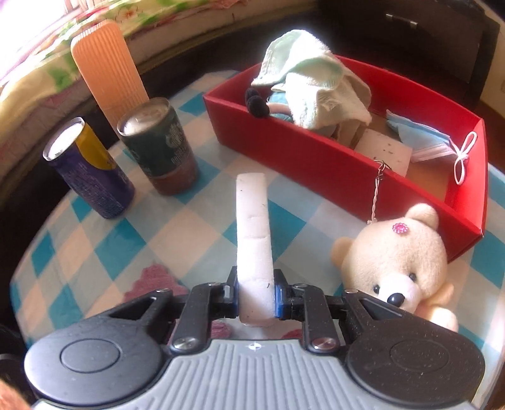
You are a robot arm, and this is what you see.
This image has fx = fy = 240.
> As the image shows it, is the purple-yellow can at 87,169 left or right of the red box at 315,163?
Left.
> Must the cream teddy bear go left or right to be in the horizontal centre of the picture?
Left.
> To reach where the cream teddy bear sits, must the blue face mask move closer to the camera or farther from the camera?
Closer.
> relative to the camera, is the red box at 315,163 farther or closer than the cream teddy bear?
Farther.
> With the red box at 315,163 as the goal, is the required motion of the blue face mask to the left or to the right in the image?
Left.
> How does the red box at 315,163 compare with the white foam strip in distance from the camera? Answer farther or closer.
Farther.
